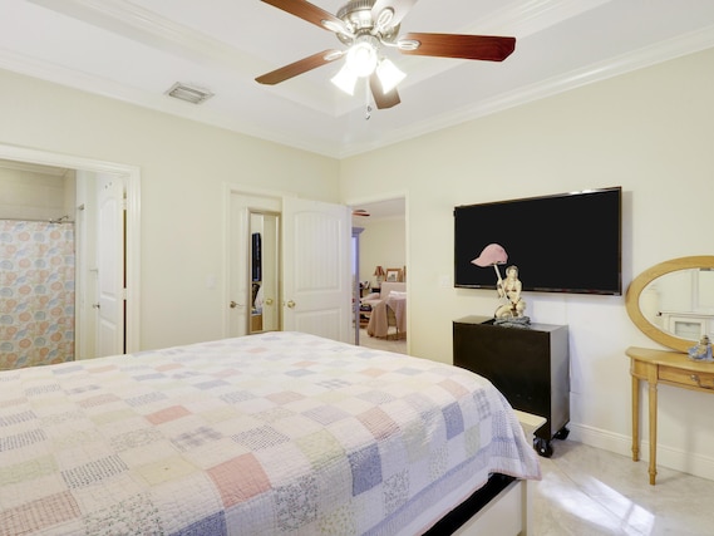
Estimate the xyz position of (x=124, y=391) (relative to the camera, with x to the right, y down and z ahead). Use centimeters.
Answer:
(-85, 45, 131)

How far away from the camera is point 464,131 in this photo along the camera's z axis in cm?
328

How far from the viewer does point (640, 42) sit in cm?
231

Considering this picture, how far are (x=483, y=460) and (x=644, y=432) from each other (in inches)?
69.7

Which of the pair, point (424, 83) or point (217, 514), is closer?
point (217, 514)

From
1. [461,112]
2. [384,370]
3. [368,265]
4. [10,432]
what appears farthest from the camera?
[368,265]

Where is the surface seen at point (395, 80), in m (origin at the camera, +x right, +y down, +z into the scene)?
(0.19, -0.93, 1.86)

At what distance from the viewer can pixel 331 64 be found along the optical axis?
2.71m

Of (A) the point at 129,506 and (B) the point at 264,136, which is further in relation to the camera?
(B) the point at 264,136

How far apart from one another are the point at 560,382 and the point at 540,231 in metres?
1.08

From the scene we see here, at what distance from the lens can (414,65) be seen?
2.70 meters

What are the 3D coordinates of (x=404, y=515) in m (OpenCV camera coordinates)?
(0.14, 0.72, 1.08)

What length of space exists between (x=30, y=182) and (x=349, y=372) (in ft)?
15.3

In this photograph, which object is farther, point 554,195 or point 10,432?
point 554,195

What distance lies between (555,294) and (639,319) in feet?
1.69

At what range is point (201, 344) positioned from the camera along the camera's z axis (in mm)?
2141

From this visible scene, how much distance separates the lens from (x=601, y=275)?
2540 millimetres

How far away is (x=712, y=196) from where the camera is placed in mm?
2247

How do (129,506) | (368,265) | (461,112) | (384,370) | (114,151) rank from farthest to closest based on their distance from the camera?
(368,265), (461,112), (114,151), (384,370), (129,506)

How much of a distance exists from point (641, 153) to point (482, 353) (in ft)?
5.46

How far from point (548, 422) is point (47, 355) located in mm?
4795

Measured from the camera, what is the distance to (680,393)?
2.34m

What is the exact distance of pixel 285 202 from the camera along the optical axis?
3622mm
